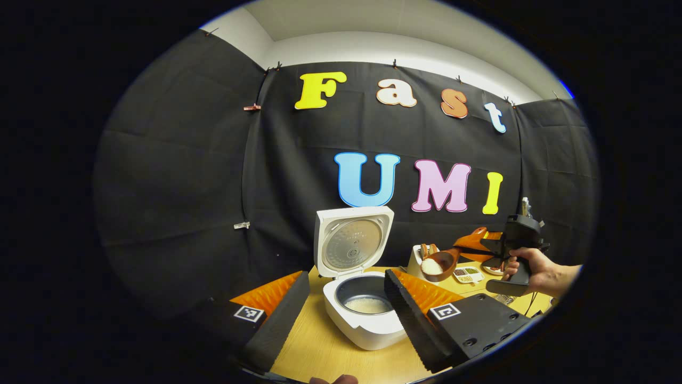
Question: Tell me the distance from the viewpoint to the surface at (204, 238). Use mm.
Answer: Around 552 millimetres.

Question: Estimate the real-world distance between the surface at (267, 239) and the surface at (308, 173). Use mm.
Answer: Around 493 millimetres.

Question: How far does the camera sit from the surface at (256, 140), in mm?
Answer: Around 833 millimetres.

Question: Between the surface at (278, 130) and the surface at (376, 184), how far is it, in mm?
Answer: Around 625 millimetres.

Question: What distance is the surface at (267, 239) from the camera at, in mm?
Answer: Around 885 millimetres.

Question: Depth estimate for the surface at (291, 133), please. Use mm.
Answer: Around 846 millimetres.

